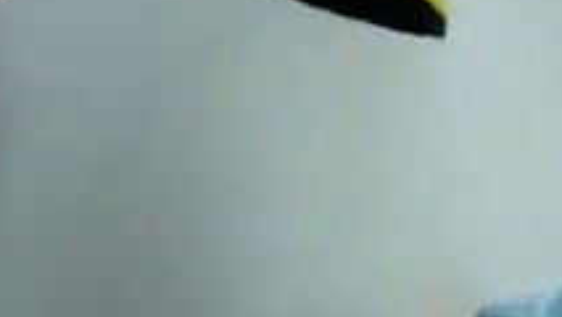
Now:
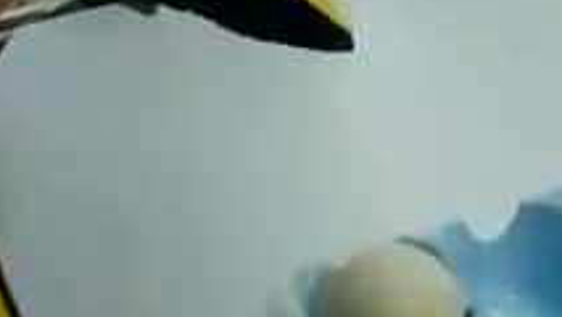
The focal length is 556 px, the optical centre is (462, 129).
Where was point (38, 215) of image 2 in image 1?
[55, 155]
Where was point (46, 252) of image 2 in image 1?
[58, 210]
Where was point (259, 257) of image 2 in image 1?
[307, 264]
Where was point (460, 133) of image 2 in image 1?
out of view
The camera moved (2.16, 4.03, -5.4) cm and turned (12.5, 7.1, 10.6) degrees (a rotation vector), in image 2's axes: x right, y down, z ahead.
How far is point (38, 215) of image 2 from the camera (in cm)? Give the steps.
Same point in image 1: (55, 155)
Lens distortion: too large to triangulate
Depth ~ 21.1 cm
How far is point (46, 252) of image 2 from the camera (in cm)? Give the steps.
Same point in image 1: (58, 210)
Lens distortion: too large to triangulate
Depth ~ 19.2 cm
